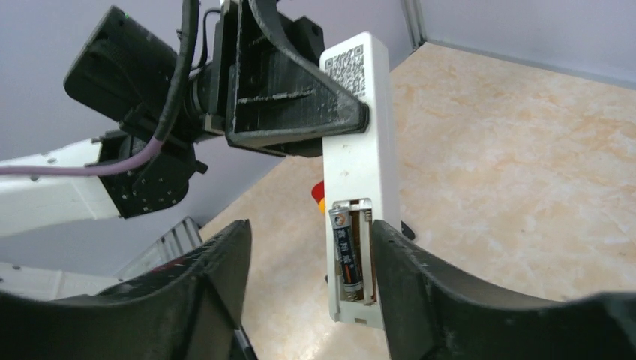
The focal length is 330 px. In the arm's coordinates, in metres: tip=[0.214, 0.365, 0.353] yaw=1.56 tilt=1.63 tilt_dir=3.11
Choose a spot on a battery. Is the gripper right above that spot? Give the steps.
Battery: pixel (338, 214)
Spot straight below the gripper: (330, 256)
Gap right in the picture: about 0.011 m
Gap up in the picture: about 0.013 m
Picture right, in the arm's axes = (cos(yaw), sin(yaw)) = (cos(1.56), sin(1.56)) = (0.011, 1.000)
Picture up, in the arm's axes = (-sin(yaw), cos(yaw)) = (-1.000, 0.011)
Move = gap right * picture right + gap up * picture up = 0.011 * (0.011, 1.000) + 0.013 * (-1.000, 0.011) = (-0.013, 0.011) m
New position = tip + move = (0.214, 0.365) + (-0.013, 0.011) = (0.201, 0.376) m
Length of the move = sqrt((-0.013)^2 + 0.011^2) = 0.017 m
Lined up (within 0.02 m)? 0.017 < 0.02, so yes
